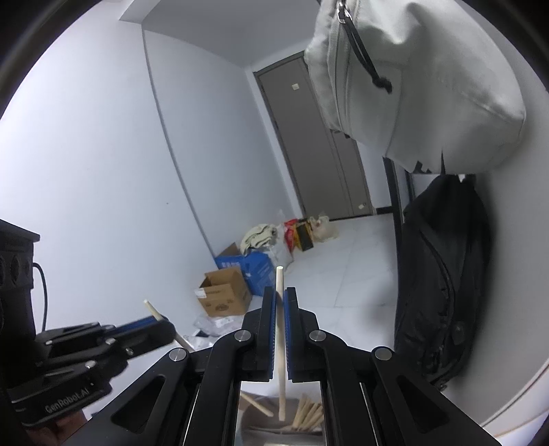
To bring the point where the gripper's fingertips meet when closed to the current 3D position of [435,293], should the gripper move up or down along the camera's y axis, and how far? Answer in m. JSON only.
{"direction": "down", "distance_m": 0.036}

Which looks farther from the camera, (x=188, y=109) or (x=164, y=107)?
(x=188, y=109)

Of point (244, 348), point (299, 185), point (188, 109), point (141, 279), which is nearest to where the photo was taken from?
point (244, 348)

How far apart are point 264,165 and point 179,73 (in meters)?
1.281

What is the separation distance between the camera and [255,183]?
1.958 meters

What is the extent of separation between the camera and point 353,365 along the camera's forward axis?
62mm

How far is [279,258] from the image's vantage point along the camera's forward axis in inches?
62.81

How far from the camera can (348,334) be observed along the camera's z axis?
92.8 centimetres

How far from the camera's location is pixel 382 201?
2114 mm

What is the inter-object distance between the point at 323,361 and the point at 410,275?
1.012ft

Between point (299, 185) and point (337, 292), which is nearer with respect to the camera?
point (337, 292)

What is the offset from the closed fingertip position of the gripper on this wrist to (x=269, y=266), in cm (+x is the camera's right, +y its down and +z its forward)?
(-7.3, 15.8, 133.7)

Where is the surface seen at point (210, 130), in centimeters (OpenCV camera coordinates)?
(-55.8, -86.2, 147.7)

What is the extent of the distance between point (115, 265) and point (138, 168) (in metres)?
0.539

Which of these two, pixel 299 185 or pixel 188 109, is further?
pixel 299 185

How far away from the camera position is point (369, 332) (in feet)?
2.908

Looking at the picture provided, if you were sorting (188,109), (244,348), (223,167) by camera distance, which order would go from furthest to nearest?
(223,167)
(188,109)
(244,348)

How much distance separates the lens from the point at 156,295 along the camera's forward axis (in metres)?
0.974

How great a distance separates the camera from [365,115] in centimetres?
16.1

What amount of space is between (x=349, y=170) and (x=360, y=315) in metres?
1.632

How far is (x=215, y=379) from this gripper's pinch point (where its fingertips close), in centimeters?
7.7

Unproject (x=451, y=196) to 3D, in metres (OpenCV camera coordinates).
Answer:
(0.252, -0.061, 0.231)

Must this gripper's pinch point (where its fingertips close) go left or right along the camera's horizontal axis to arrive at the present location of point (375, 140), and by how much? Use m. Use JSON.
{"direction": "right", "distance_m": 0.098}

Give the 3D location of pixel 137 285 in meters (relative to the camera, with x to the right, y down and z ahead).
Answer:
(-0.731, 0.243, 0.883)

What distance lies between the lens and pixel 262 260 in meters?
1.397

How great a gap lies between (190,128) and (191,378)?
63.69 inches

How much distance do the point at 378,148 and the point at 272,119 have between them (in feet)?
7.789
